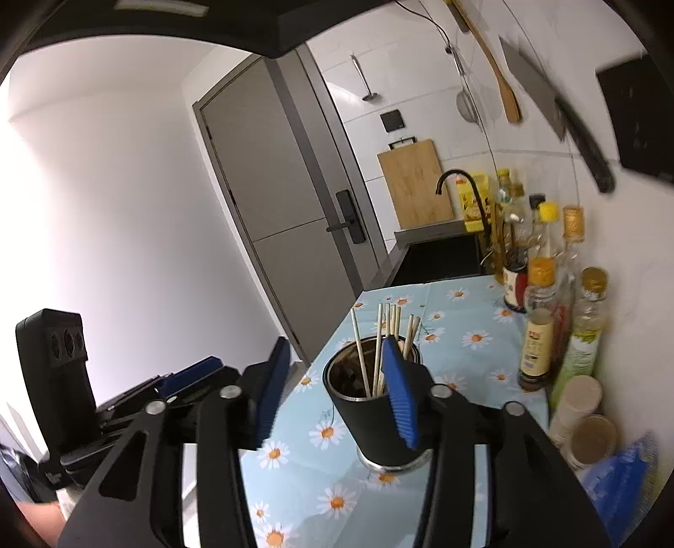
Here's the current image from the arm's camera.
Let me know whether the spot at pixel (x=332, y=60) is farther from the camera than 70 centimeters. Yes.
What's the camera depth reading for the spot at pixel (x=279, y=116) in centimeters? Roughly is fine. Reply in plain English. Somewhere near 116 centimeters.
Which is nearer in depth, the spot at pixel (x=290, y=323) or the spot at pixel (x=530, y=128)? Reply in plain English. The closer one is the spot at pixel (x=530, y=128).
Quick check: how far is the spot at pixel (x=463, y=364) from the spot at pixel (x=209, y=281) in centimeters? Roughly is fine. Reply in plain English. roughly 148 centimeters
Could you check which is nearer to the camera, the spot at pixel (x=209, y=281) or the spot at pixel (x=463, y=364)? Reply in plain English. That would be the spot at pixel (x=463, y=364).
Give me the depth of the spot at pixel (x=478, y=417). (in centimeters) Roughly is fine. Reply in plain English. I'd estimate 7 centimeters.
